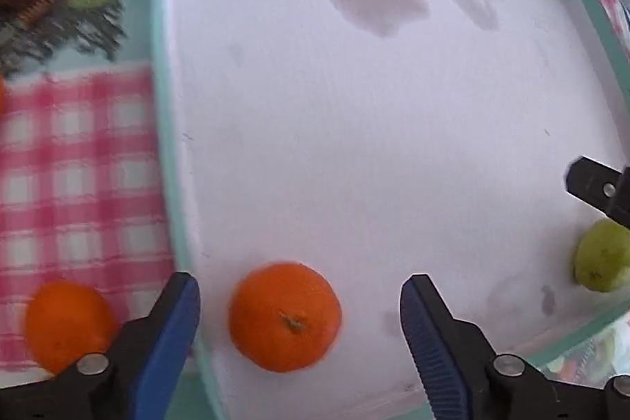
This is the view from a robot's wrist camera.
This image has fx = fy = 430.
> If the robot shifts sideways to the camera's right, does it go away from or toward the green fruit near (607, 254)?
Toward
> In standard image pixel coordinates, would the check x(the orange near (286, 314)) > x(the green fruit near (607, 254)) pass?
No
